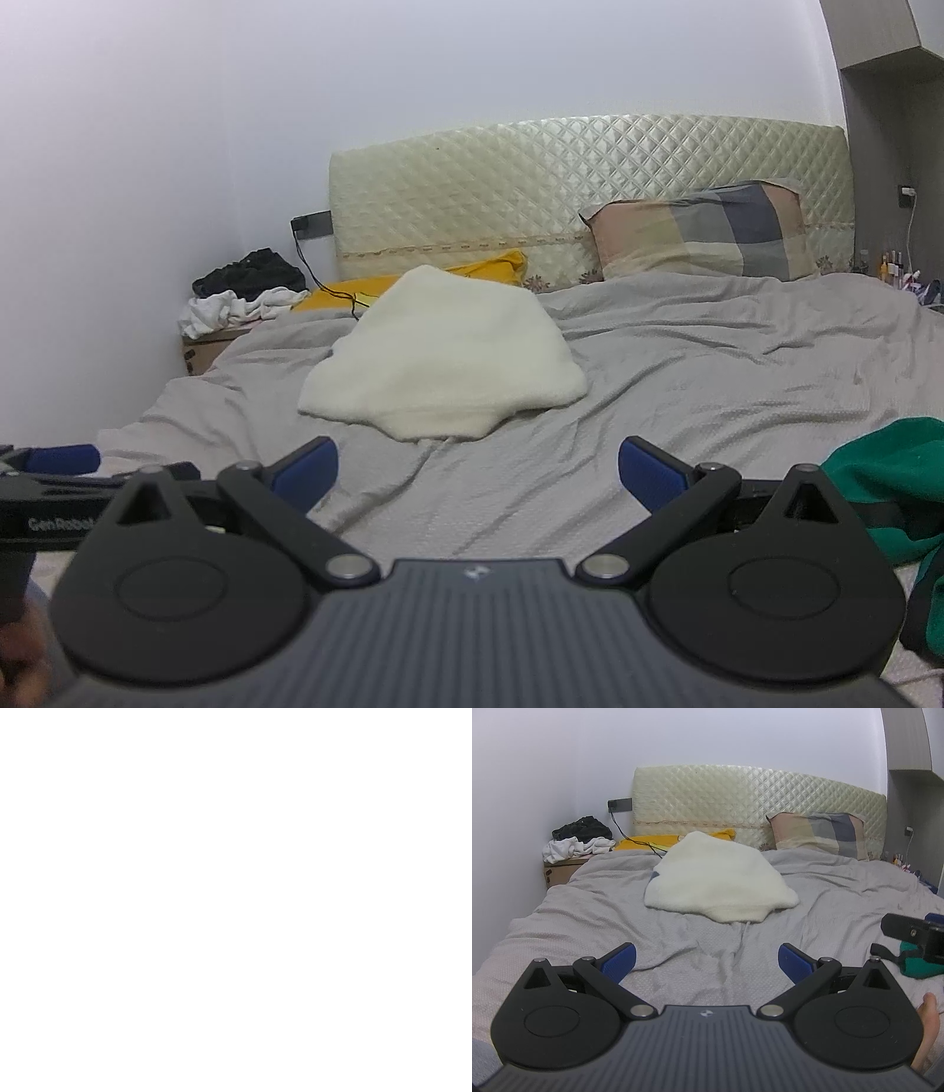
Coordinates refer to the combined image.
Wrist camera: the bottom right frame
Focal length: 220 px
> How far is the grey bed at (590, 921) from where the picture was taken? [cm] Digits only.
53.7
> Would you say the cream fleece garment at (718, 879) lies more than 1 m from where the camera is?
no
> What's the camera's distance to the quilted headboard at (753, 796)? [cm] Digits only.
125.6
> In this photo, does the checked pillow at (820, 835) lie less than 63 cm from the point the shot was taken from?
no
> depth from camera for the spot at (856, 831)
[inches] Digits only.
46.1
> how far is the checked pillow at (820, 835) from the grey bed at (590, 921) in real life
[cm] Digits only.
123.6
